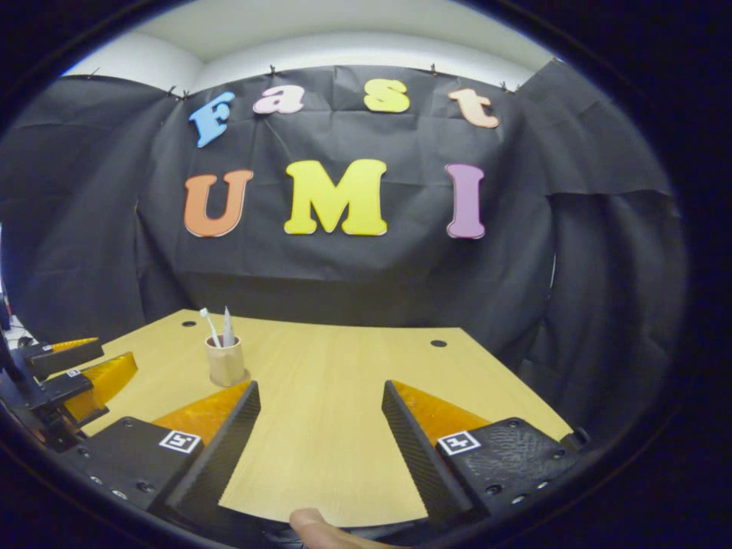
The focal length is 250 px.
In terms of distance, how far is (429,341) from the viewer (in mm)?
707

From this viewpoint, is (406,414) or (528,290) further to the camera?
(528,290)

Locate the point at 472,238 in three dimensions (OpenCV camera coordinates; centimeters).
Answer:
(35.7, -13.5, 75.0)

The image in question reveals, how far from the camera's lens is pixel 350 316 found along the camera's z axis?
80.0 centimetres

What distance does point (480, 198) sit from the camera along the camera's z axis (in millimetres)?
730

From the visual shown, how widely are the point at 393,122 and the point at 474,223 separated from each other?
18.85 inches

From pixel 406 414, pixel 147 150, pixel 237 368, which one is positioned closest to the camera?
pixel 406 414

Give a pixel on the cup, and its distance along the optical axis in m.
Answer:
[225, 361], 0.374 m

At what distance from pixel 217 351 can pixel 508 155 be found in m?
1.112

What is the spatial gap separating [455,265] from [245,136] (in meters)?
0.896

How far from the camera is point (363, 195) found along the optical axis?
739mm

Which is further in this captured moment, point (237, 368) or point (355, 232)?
point (355, 232)

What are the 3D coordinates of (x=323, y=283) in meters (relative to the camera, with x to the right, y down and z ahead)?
(-0.135, 0.032, 0.774)

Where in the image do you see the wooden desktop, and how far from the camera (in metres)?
(351, 381), 0.476 metres

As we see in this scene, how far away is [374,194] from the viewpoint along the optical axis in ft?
2.424

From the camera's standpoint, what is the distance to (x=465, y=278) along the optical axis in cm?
77.7

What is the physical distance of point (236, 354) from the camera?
1.300 feet

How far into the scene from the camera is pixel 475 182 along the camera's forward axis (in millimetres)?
719

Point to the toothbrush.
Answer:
(205, 315)

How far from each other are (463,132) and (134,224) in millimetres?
1253
